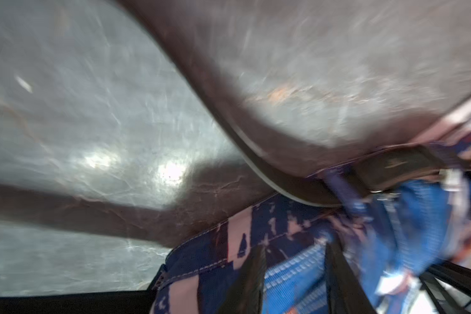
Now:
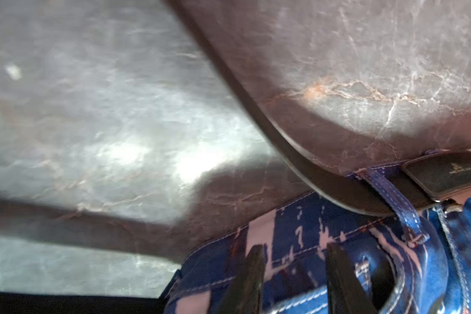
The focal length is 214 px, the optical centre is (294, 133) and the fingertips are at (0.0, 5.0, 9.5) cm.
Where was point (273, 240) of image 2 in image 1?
[251, 230]
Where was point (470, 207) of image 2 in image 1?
[409, 190]
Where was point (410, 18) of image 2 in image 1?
[350, 36]
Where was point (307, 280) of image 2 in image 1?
[280, 255]
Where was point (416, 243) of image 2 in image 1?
[362, 224]
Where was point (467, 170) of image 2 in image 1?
[403, 163]
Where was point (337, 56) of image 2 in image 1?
[294, 67]
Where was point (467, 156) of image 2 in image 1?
[404, 151]
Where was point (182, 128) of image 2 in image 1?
[168, 127]
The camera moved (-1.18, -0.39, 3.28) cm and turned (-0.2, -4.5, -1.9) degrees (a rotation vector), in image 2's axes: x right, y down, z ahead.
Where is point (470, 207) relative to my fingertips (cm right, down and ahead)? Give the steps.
Same point in image 1: (409, 190)
Lens distortion: small
Corrected for the turn = (409, 190) rotated by (0.2, 4.5, 1.9) degrees = (429, 196)
Parallax in x = 429 - 470 = -41 px
Pixels from centre = 429 - 294 = 135 px
Depth = (focal length * move right - pixels from centre * move ahead) / parallax = (214 * (-1.18) - 135 * 3.28) / (-41) = (-252.52 - 442.8) / (-41) = -695.32 / (-41) = 17.0 cm
Right of the camera ≈ 14.0 cm
Down from the camera ≈ 5.5 cm
Offset = (right, down, depth) - fingertips = (14.0, 5.5, 17.0) - (0.0, 5.0, 9.5) = (14.0, 0.5, 7.5) cm
Between the fingers? no
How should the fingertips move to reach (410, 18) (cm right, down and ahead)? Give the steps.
Same point in image 1: (350, 36)
Lens distortion: small
Corrected for the turn = (350, 36) rotated by (0.2, 4.5, 1.9) degrees = (372, 35)
Parallax in x = 372 - 410 = -38 px
Pixels from centre = 372 - 294 = 78 px
Depth = (focal length * move right - pixels from centre * move ahead) / parallax = (214 * (-1.18) - 78 * 3.28) / (-38) = (-252.52 - 255.84) / (-38) = -508.36 / (-38) = 13.4 cm
Right of the camera ≈ 7.3 cm
Down from the camera ≈ -6.8 cm
Offset = (right, down, depth) - fingertips = (7.3, -6.8, 13.4) - (0.0, 5.0, 9.5) = (7.3, -11.8, 3.9) cm
Between the fingers? no
